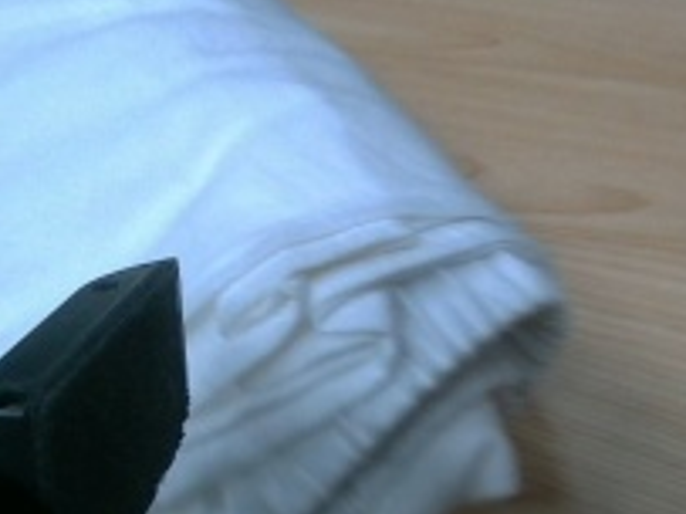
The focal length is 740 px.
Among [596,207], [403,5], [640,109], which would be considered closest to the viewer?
[596,207]

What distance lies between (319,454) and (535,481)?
6.2 centimetres

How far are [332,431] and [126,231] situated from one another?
0.061 m

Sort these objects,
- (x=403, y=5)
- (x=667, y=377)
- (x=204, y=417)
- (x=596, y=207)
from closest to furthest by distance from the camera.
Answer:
(x=204, y=417) → (x=667, y=377) → (x=596, y=207) → (x=403, y=5)

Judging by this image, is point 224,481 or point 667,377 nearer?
point 224,481

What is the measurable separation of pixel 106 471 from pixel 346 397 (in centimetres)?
5.9

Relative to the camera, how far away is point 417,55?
0.898 ft

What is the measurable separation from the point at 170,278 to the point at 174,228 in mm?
56

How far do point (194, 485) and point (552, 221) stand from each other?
0.135m

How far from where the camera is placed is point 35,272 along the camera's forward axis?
0.156m

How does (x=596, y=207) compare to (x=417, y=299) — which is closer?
(x=417, y=299)

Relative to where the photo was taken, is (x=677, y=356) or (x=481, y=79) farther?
(x=481, y=79)

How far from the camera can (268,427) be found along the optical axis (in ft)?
0.418

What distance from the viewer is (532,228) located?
0.693ft

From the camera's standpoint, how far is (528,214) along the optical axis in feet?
0.704

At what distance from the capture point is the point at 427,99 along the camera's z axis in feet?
0.843

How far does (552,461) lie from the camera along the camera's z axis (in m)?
0.167

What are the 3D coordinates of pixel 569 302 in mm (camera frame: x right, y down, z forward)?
(61, 12, 193)

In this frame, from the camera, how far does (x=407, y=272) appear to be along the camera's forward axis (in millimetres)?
138

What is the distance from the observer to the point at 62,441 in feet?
0.226

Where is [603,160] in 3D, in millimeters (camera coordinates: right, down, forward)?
(80, -30, 222)

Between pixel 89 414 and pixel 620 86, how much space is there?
0.216 meters

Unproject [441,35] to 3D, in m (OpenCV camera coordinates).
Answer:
(0.038, -0.084, 0.279)
